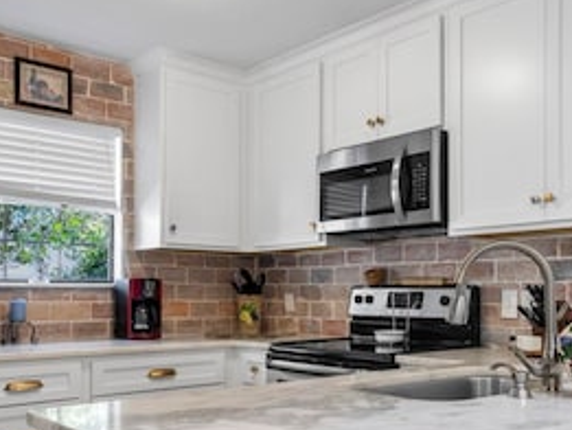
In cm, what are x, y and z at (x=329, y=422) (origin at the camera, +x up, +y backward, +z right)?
(-39, -125, 8)

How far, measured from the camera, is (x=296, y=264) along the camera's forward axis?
13.5ft

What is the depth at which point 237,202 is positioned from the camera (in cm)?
399

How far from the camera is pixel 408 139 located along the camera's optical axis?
120 inches

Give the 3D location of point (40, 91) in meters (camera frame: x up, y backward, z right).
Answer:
(0.62, -3.66, -1.26)

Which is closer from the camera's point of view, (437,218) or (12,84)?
(437,218)

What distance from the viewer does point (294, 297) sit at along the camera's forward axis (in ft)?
13.4

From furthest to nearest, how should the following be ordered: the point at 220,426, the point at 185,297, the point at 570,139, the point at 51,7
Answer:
1. the point at 185,297
2. the point at 51,7
3. the point at 570,139
4. the point at 220,426

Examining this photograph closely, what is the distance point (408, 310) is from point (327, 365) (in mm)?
583

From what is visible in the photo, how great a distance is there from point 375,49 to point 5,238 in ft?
6.75

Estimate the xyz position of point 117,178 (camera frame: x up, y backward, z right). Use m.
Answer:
(0.19, -3.92, -0.95)

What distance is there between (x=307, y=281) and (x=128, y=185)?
1171 millimetres

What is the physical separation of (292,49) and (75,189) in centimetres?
138

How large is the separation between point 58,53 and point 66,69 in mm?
86

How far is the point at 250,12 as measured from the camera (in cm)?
324

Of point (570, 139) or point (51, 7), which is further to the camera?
point (51, 7)

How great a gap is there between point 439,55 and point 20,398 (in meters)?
2.29

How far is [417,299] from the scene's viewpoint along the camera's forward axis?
10.5 feet

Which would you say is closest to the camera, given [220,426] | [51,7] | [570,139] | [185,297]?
[220,426]

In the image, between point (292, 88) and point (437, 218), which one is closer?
point (437, 218)

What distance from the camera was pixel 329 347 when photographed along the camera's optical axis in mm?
3056

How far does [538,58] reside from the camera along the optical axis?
8.64 feet

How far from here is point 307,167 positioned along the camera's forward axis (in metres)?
3.62
